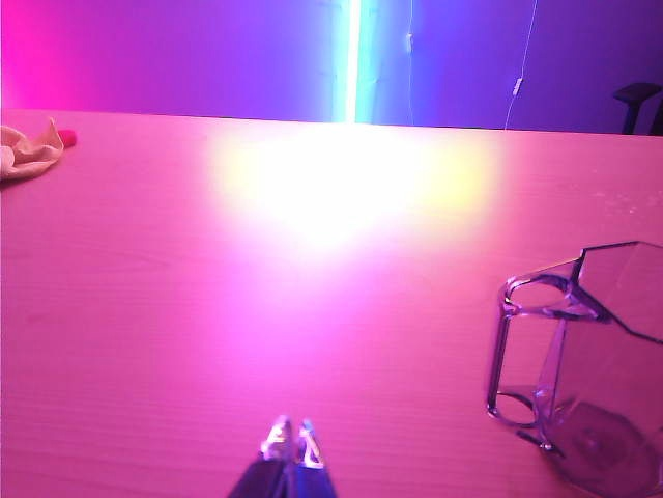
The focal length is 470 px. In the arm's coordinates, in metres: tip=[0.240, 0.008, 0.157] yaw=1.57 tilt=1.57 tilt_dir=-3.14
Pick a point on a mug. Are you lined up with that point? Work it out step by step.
Mug: pixel (579, 374)
Spot straight below the gripper: below the picture
Offset right in the picture ≈ 0.109 m
Offset up in the picture ≈ 0.085 m
Picture right, in the arm's axes = (cos(yaw), sin(yaw)) = (cos(1.57), sin(1.57)) = (0.001, 1.000)
Picture up, in the arm's axes = (-sin(yaw), cos(yaw)) = (-1.000, 0.001)
Move = offset right · picture right + offset up · picture up = 0.109 · (0.001, 1.000) + 0.085 · (-1.000, 0.001) = (-0.085, 0.109) m
Target = tip + move = (0.240, 0.008) + (-0.085, 0.109) = (0.155, 0.117) m
Length of the move = √((-0.085)² + 0.109²) = 0.138 m
Lined up (within 0.02 m)? 0.138 ≥ 0.02, so no
